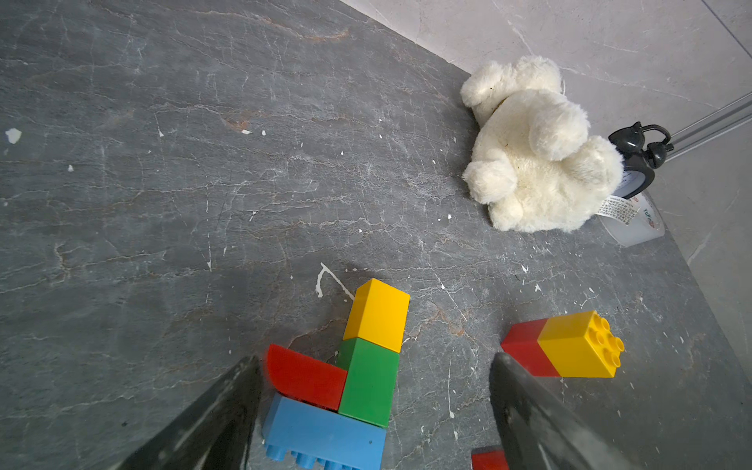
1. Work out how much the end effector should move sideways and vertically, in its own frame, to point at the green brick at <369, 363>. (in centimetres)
Left 0.4 cm, then down 5.7 cm
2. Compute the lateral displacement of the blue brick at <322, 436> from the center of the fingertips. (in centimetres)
Left 2.8 cm
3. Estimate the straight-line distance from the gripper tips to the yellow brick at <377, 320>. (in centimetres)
8.0 cm
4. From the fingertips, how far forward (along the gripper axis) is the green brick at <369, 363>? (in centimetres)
4.6 cm
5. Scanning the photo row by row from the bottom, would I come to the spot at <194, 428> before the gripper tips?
Yes
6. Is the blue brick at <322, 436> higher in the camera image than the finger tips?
No
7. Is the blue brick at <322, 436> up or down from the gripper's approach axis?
Down
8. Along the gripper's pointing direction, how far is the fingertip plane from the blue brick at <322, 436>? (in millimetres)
14 mm
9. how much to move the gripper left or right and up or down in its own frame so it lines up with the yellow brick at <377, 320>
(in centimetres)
Right 0.1 cm, then down 4.4 cm
